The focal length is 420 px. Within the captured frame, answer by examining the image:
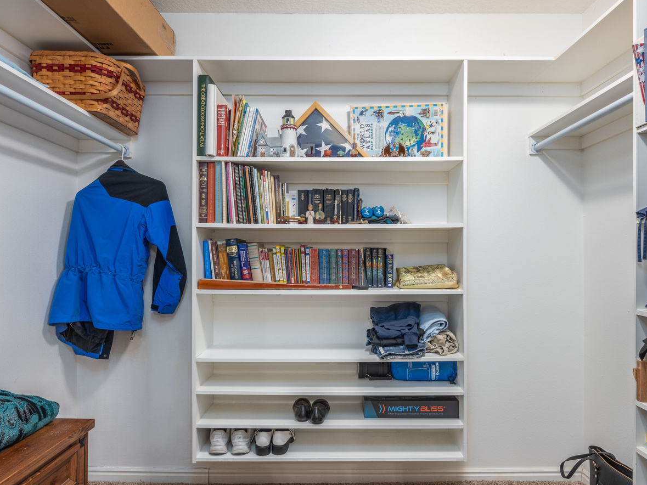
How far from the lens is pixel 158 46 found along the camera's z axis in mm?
2068

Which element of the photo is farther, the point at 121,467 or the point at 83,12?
the point at 121,467

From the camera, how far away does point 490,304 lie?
227cm

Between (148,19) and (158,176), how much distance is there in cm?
73

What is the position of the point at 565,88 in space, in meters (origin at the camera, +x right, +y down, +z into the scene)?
(1.30, -0.81, 2.30)

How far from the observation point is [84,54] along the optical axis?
5.88 ft

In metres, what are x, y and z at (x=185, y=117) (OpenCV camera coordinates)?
(-0.73, -0.65, 2.29)

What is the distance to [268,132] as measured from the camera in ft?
7.56

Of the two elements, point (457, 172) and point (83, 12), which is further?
point (457, 172)

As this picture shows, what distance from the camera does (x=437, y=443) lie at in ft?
6.54

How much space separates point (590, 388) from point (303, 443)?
59.9 inches

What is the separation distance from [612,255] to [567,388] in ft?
2.48

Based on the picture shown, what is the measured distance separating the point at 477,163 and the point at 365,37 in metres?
0.90

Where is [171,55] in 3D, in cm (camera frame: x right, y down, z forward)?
(-77, -94, 222)

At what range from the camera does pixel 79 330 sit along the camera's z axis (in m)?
2.03

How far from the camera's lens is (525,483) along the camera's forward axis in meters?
2.17

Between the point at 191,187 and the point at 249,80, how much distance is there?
2.09ft

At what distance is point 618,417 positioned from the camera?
194 cm

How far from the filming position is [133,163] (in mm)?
2296

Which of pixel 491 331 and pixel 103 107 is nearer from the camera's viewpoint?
pixel 103 107

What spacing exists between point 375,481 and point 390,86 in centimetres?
209
